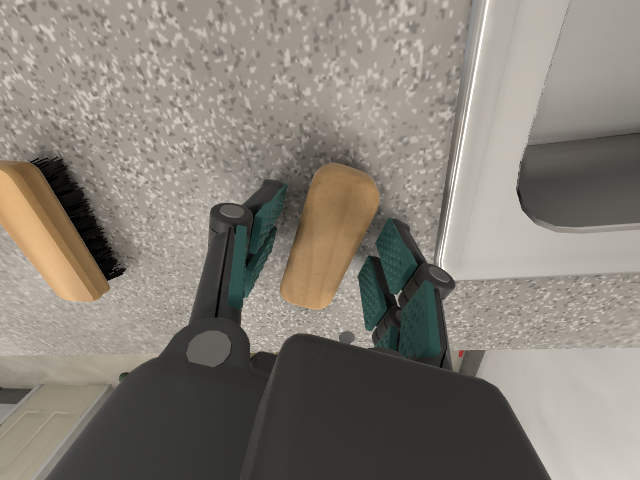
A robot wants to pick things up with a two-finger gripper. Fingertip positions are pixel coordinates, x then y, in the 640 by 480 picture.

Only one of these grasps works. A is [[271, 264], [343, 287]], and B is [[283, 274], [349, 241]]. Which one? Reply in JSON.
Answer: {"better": "A", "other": "finger_hits_object"}

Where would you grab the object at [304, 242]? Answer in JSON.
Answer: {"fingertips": [[282, 217], [366, 243]]}

